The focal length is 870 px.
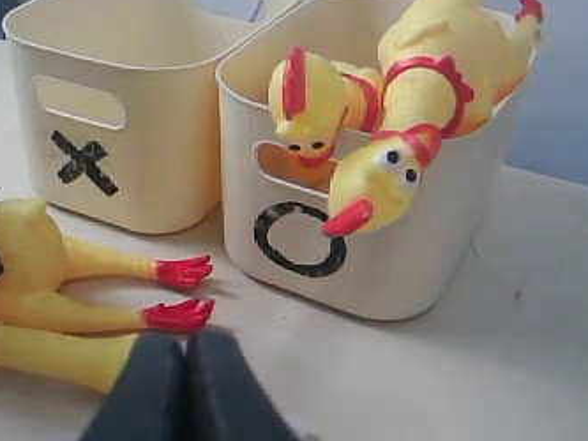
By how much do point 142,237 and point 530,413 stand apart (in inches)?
11.41

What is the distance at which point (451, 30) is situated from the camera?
0.520 meters

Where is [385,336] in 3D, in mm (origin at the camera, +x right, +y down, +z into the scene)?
(58, 74, 581)

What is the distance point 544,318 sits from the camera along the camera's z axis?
610 mm

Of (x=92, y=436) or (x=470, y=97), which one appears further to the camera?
(x=470, y=97)

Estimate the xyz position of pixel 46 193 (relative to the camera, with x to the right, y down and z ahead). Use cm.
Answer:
(-19.2, -2.1, 66.2)

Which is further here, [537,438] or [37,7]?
[37,7]

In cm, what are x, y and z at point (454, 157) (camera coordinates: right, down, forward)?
(9.1, -3.7, 51.5)

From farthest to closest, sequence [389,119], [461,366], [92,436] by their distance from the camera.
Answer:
[461,366] → [389,119] → [92,436]

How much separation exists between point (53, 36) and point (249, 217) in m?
0.233

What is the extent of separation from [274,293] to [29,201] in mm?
179

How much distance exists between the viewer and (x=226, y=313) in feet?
1.921

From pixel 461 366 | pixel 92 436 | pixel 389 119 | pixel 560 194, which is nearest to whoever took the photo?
pixel 92 436

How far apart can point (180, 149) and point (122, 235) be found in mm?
93

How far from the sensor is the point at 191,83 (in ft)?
1.871

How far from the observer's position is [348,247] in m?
0.556

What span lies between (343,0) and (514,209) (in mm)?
216

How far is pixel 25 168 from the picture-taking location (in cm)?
71.9

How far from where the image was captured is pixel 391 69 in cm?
51.3

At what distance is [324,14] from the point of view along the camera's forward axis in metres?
0.701

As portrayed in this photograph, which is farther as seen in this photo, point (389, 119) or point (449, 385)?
point (449, 385)

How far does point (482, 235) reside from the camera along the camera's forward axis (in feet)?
2.257

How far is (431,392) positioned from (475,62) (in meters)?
0.197
